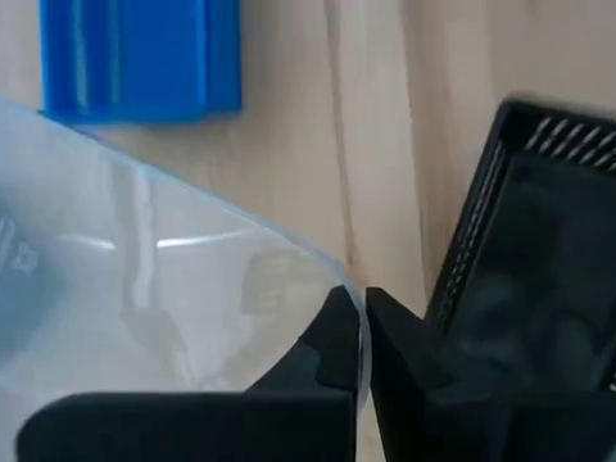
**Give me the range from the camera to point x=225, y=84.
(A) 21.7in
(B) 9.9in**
B

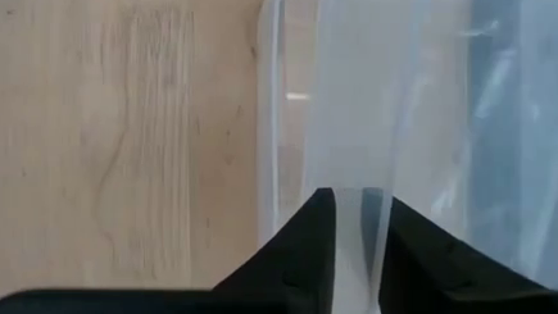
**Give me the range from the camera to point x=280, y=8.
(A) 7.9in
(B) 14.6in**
A

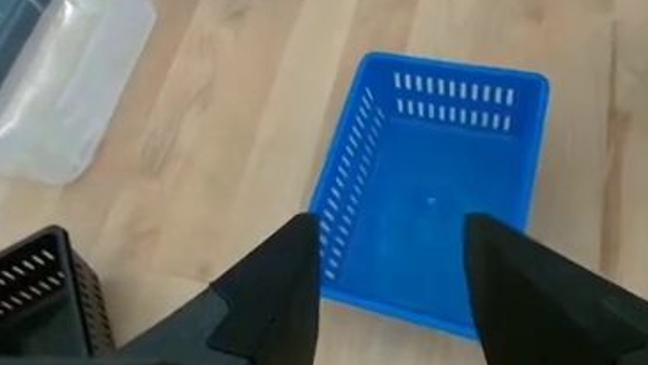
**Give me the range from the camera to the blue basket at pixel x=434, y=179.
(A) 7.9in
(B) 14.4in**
B

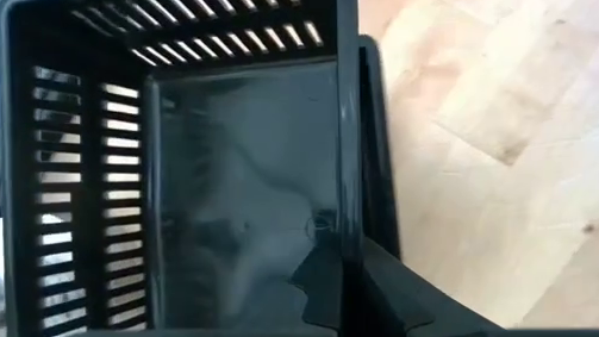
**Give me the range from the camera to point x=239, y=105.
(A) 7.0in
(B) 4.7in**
A

